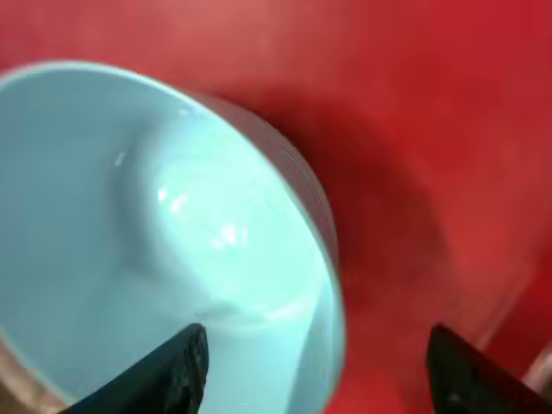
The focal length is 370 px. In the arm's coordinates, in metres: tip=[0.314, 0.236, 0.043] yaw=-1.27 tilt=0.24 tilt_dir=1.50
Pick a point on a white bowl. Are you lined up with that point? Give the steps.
White bowl: pixel (143, 224)
Spot straight below the gripper: (349, 250)
Error right in the picture ~ -0.085 m
Error up in the picture ~ 0.005 m
Picture right, in the arm's axes = (cos(yaw), sin(yaw)) = (cos(-1.27), sin(-1.27)) = (0.296, -0.955)
Picture up, in the arm's axes = (-sin(yaw), cos(yaw)) = (0.955, 0.296)
Move = error right * picture right + error up * picture up = -0.085 * (0.296, -0.955) + 0.005 * (0.955, 0.296) = (-0.020, 0.083) m
New position = tip + move = (0.314, 0.236) + (-0.020, 0.083) = (0.294, 0.319) m
Distance to move = sqrt((-0.020)**2 + 0.083**2) = 0.085 m
Lined up (within 0.02 m)? 0.085 >= 0.02, so no
